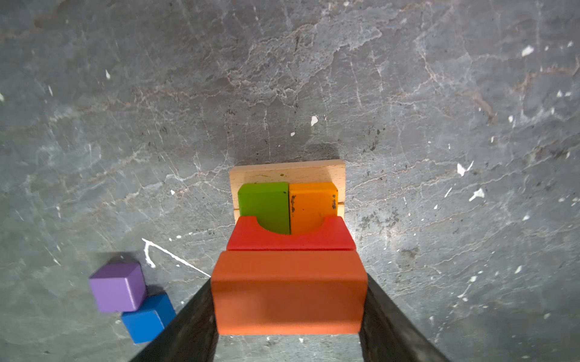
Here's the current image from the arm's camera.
A caption banner slides in from one edge of the photo. From which edge, top or bottom, must it come to cover the orange-red block at pixel (288, 291) before the green block at pixel (263, 204)? bottom
Would a line sliding down from the top of the photo reach the orange block at pixel (312, 204) before the orange-red block at pixel (288, 291)? yes
